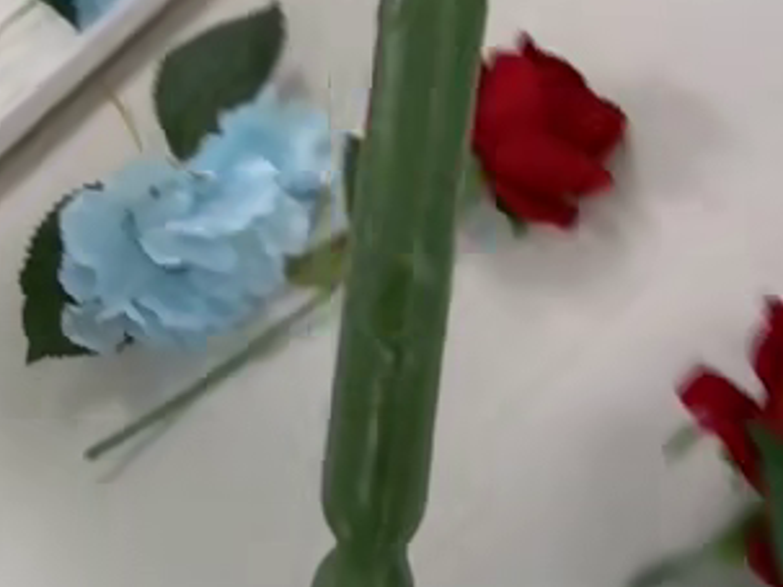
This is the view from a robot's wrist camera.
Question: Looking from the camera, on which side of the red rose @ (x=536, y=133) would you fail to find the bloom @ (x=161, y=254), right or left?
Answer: Right.

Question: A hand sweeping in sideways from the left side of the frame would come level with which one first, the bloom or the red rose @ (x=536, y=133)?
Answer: The bloom.

